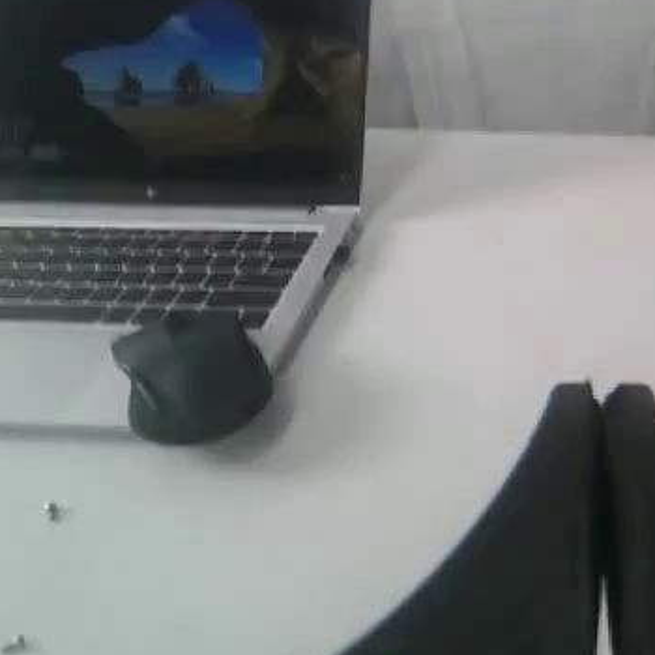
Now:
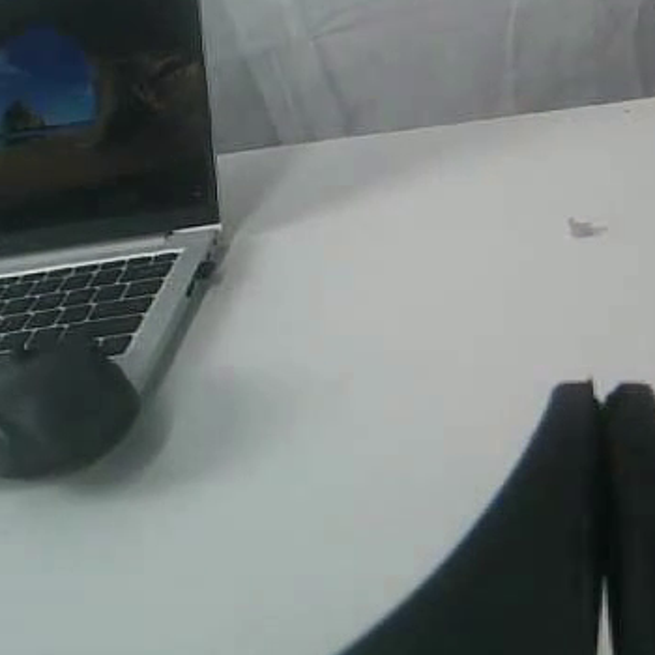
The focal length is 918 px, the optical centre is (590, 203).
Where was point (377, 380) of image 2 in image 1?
[489, 401]
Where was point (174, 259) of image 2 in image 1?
[315, 238]
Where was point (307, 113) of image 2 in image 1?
[447, 97]
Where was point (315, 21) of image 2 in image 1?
[469, 12]
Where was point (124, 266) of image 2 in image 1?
[268, 237]
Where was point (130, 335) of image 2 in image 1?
[268, 311]
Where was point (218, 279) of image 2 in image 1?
[352, 263]
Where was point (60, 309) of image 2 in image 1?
[207, 272]
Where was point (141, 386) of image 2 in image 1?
[274, 365]
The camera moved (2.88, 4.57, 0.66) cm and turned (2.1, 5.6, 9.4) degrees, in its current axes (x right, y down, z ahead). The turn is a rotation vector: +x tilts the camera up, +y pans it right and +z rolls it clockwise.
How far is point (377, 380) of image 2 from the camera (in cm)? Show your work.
Same point in image 1: (489, 401)
Lens distortion: small
Corrected for the turn = (489, 401) rotated by (-2.1, -5.6, -9.4) degrees = (434, 461)
Parallax in y = 461 - 380 = 81 px
Pixels from centre = 461 - 203 = 258 px
Depth = (focal length * move down - pixels from centre * move ahead) / parallax = (918 * 4.57 - 258 * 0.66) / 81 = (4195.26 - 170.28) / 81 = 4024.98 / 81 = 49.7 cm
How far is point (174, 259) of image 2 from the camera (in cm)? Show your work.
Same point in image 1: (315, 238)
Lens distortion: small
Corrected for the turn = (315, 238) rotated by (-2.1, -5.6, -9.4) degrees = (226, 327)
Parallax in y = 327 - 259 = 68 px
Pixels from centre = 327 - 203 = 124 px
Depth = (focal length * move down - pixels from centre * move ahead) / parallax = (918 * 4.57 - 124 * 0.66) / 68 = (4195.26 - 81.84) / 68 = 4113.42 / 68 = 60.5 cm
